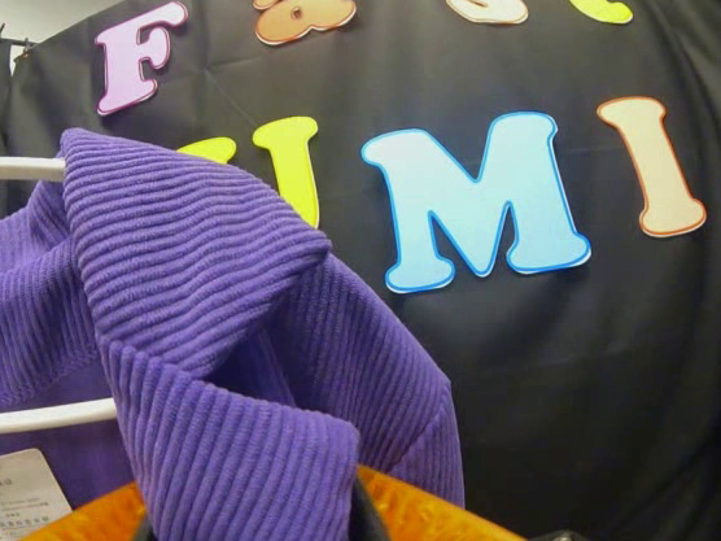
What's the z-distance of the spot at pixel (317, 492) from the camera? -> 91 mm
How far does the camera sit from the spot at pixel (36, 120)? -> 883 mm
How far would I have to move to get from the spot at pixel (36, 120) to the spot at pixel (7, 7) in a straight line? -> 1457 mm
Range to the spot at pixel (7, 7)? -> 1178 mm
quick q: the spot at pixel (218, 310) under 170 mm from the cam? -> yes
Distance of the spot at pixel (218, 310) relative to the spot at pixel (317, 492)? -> 58 mm
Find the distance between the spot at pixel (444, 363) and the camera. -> 750 mm
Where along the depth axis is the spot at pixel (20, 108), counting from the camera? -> 901 mm
